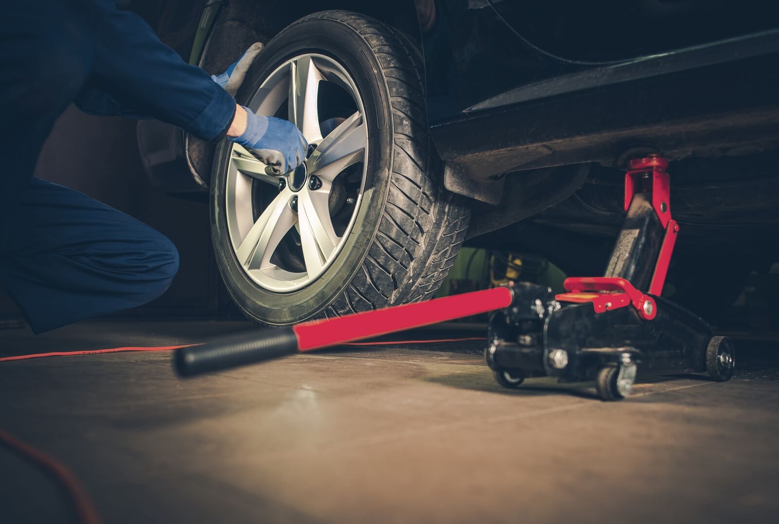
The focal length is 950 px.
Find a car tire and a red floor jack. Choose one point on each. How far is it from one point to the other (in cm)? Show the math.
Car tire: pixel (390, 193), depth ≈ 196.5 cm
Red floor jack: pixel (541, 315), depth ≈ 161.6 cm
Offset across the image ≈ 34.6 cm
Depth offset = 196.5 − 161.6 = 34.9 cm
Total distance = √(offset across the image² + depth offset²) = √(34.6² + 34.9²) = 49.1 cm
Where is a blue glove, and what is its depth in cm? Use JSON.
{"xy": [273, 142], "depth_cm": 190.8}
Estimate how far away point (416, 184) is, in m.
1.981
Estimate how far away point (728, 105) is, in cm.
156.6
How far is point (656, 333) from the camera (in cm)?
171.6
